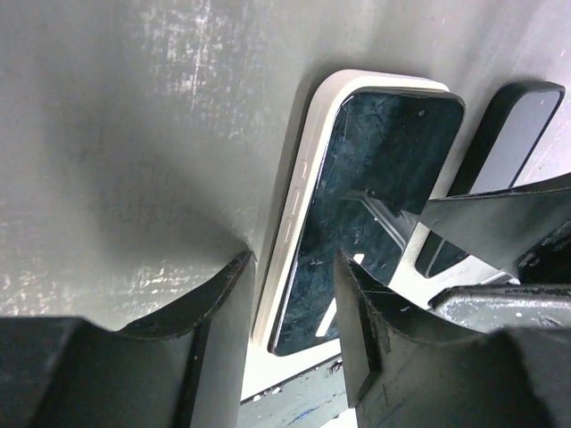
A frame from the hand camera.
camera depth of the surface at 319,20:
10.8 centimetres
camera-to-surface at 98,301 distance:
11.7 centimetres
camera proximity the surface at 356,216 vs the surface at 161,102:
the surface at 161,102
the surface at 210,236 depth value:
13.1 centimetres
